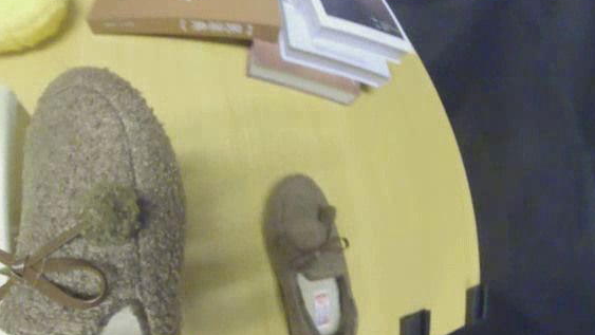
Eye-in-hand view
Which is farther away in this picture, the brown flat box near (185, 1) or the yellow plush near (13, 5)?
The brown flat box, it's more distant.
